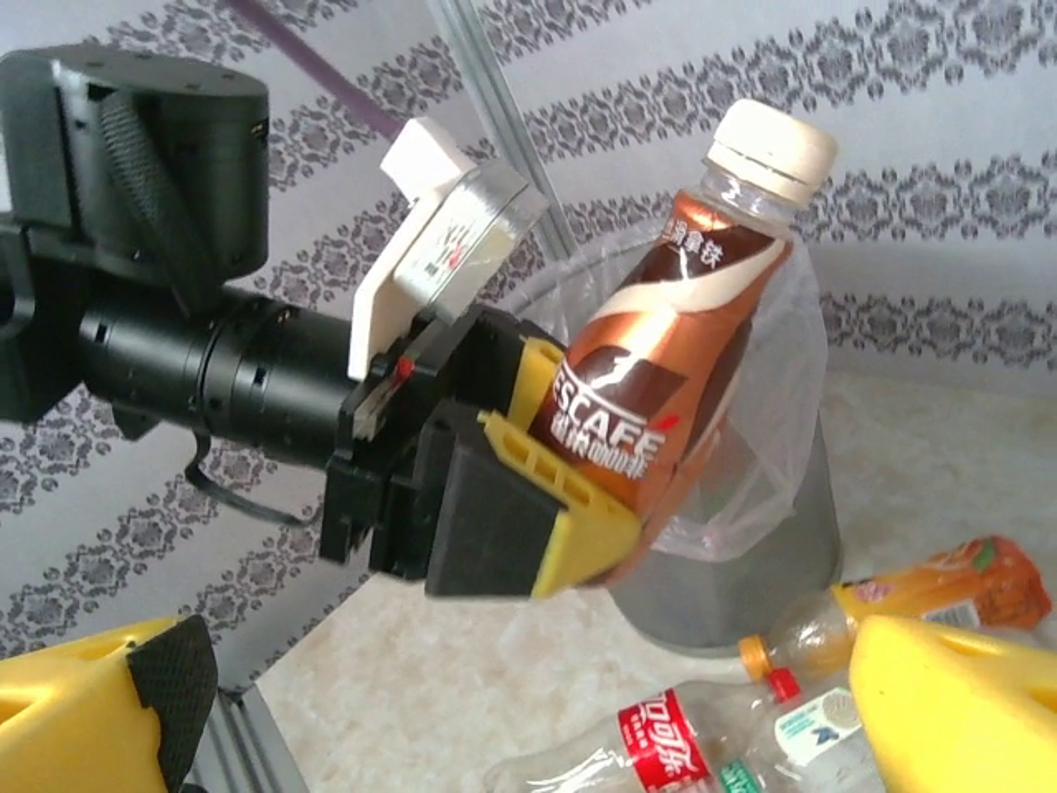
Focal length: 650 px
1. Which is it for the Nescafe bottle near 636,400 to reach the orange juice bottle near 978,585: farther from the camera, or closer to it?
Farther
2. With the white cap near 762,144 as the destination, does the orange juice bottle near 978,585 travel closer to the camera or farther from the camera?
Closer
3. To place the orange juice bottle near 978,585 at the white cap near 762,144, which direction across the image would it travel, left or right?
Left
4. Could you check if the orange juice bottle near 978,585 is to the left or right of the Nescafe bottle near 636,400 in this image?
Right
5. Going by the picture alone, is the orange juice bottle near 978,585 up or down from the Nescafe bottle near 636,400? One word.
Down
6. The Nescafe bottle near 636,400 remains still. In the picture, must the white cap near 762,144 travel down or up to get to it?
Down
